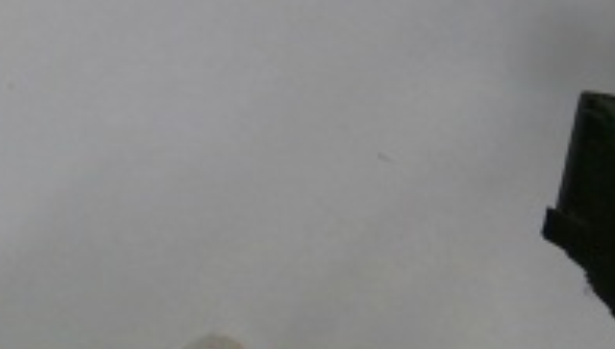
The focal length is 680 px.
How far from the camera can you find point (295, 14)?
30.7 centimetres

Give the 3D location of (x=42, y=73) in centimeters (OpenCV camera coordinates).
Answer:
(-10.5, -4.0, 25.6)

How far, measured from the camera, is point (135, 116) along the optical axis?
0.252 metres

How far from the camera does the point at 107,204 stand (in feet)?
0.747

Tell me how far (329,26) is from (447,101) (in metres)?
0.062

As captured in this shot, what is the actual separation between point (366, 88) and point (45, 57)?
0.133 meters

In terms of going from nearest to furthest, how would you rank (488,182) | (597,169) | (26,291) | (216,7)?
(597,169) < (26,291) < (488,182) < (216,7)

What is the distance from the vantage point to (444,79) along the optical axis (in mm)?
299

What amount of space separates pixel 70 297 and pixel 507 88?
200 millimetres

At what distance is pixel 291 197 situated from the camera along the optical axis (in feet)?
0.804

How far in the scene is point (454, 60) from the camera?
0.307 m

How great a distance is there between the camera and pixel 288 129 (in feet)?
0.866

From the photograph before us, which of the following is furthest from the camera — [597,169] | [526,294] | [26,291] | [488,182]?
[488,182]

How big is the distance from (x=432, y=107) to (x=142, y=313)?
0.481 feet

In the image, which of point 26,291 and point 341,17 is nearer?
point 26,291

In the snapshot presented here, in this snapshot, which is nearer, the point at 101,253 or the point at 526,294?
the point at 101,253

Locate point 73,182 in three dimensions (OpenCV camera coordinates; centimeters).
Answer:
(-8.2, 0.3, 23.0)

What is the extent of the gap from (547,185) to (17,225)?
195 millimetres

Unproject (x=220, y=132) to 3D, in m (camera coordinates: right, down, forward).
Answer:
(-0.034, -0.016, 0.256)

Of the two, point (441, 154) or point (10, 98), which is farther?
point (441, 154)

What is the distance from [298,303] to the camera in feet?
0.727

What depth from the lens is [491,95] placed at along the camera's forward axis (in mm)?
299
